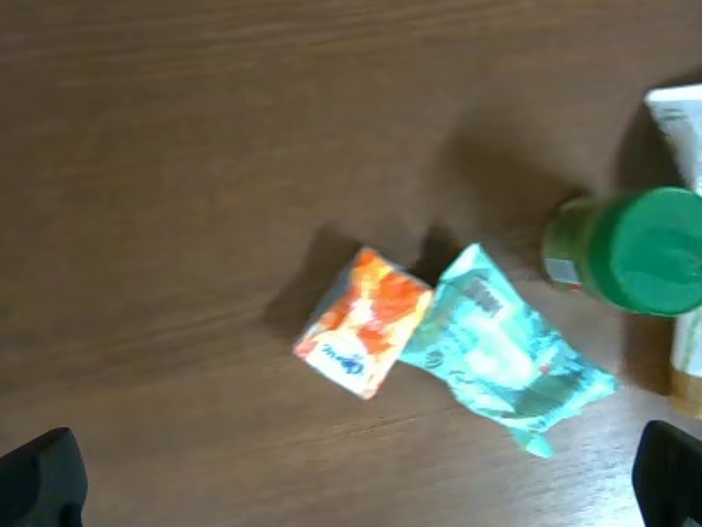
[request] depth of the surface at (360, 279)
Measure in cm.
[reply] 31.9 centimeters.
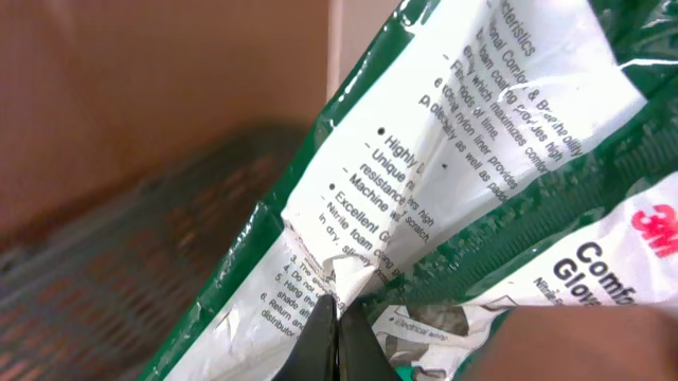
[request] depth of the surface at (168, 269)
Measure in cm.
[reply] 37.5 centimeters.
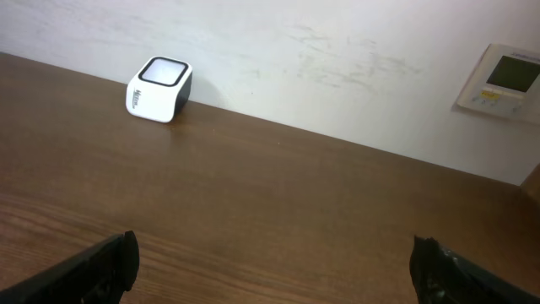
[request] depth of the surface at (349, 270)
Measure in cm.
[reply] 31.4 centimeters.
